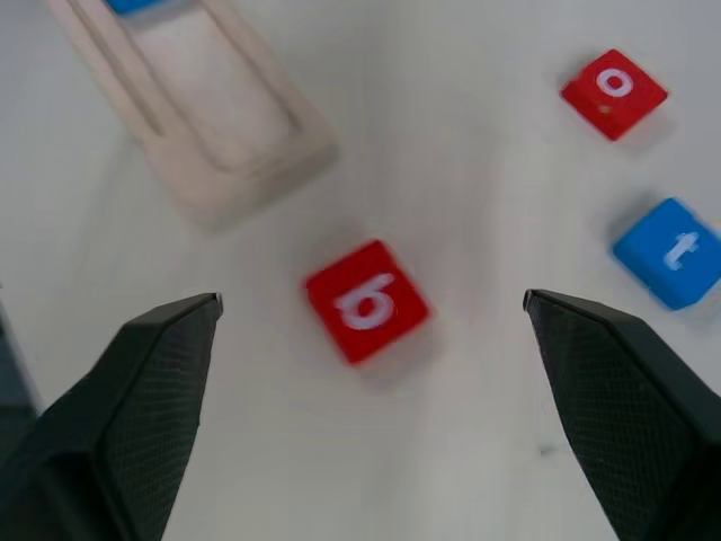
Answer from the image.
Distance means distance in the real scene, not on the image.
point-to-point distance the spot at x=499, y=78–the spot at x=447, y=18: 0.04m
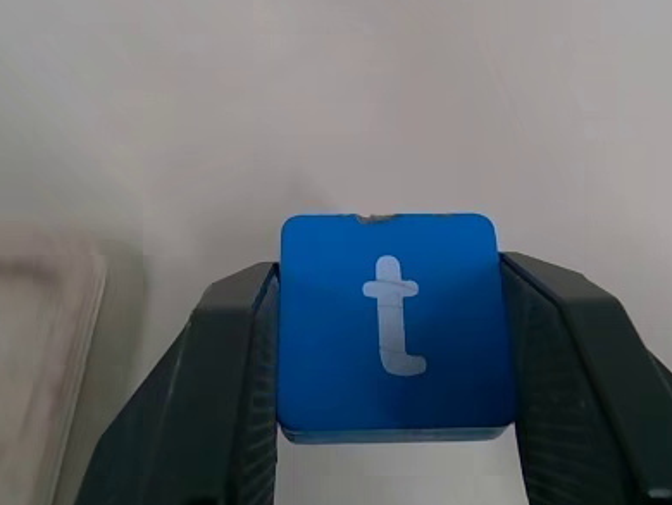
point-to-point distance the spot at x=416, y=414–the spot at x=45, y=238: 0.08m
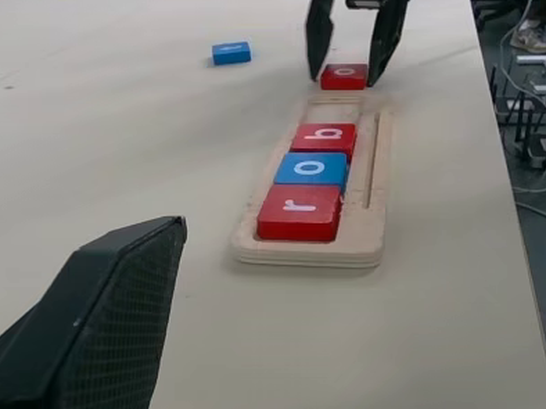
point-to-point distance the spot at x=380, y=248–the spot at x=430, y=259: 0.02m
